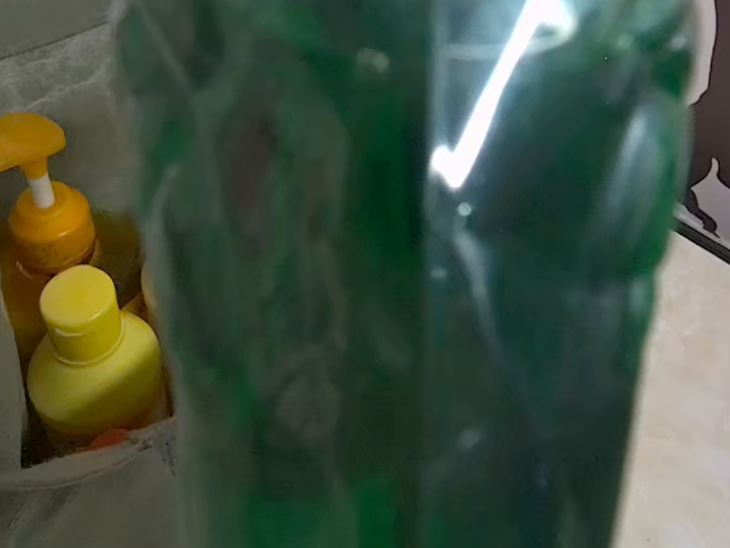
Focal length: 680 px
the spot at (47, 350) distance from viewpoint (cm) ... 29
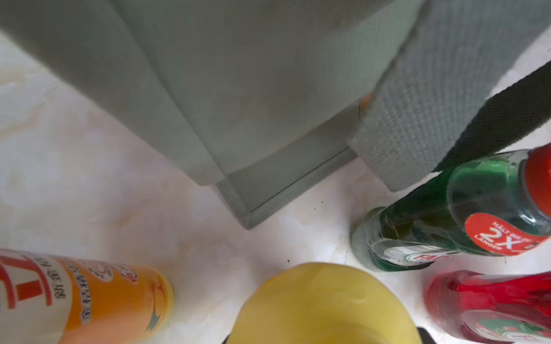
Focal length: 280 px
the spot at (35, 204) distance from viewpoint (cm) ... 28
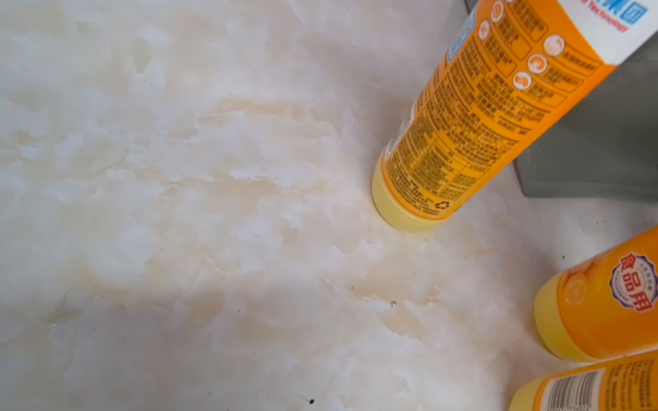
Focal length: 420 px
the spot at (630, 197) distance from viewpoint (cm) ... 32
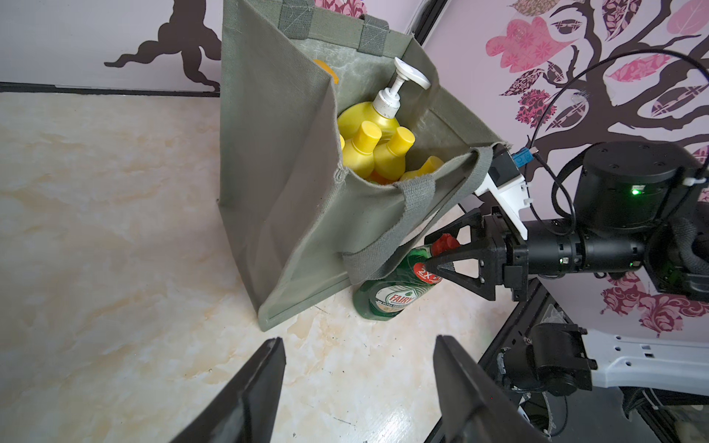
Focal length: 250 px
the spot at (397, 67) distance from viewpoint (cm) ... 31
